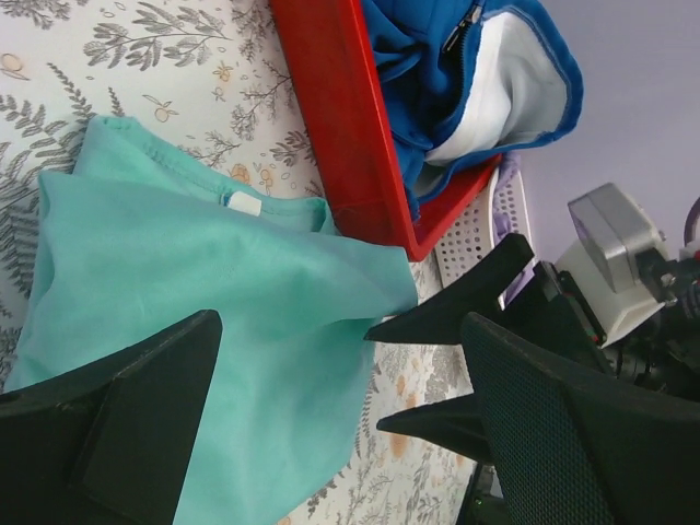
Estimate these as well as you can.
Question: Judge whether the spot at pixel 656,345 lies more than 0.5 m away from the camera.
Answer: no

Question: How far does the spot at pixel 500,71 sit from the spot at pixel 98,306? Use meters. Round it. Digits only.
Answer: 0.47

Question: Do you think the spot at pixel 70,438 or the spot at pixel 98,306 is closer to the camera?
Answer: spot at pixel 70,438

